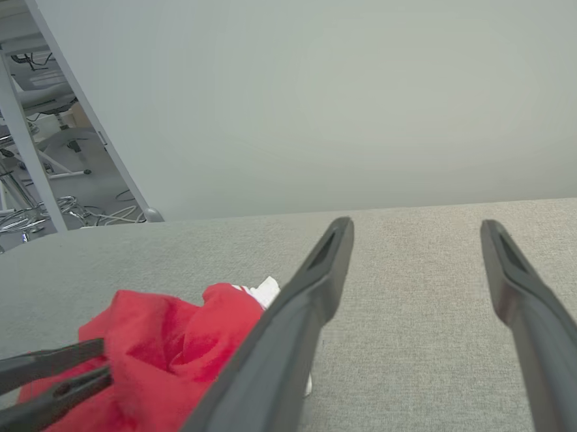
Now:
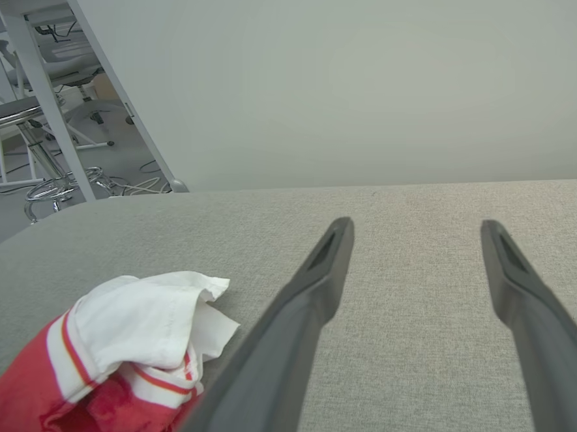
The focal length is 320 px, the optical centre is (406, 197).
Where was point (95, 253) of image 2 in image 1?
[56, 289]
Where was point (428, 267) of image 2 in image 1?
[403, 295]
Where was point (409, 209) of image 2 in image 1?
[385, 234]
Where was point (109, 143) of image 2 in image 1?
[85, 172]
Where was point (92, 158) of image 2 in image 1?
[67, 186]
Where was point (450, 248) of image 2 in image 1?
[426, 274]
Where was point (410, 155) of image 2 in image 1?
[390, 178]
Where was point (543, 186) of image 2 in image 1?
[520, 207]
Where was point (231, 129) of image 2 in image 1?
[208, 156]
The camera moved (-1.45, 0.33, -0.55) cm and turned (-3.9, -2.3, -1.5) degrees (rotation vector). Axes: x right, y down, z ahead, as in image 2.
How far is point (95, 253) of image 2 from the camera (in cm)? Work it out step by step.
Match in image 1: (56, 289)
Lens distortion: too large to triangulate
Depth ≈ 40.0 cm
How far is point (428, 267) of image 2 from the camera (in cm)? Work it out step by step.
Match in image 1: (403, 295)
Lens distortion: small
Corrected for the turn = (403, 295) rotated by (3.9, 2.3, 1.5) degrees = (414, 272)
Shift in x = 414 - 428 = -14 px
Pixels from centre = 414 - 406 = 8 px
Depth = (focal length * move right - pixels from centre * move ahead) / shift = (320 * (-1.45) - 8 * (-0.55)) / (-14) = (-464 - (-4.4)) / (-14) = -459.6 / (-14) = 32.8 cm
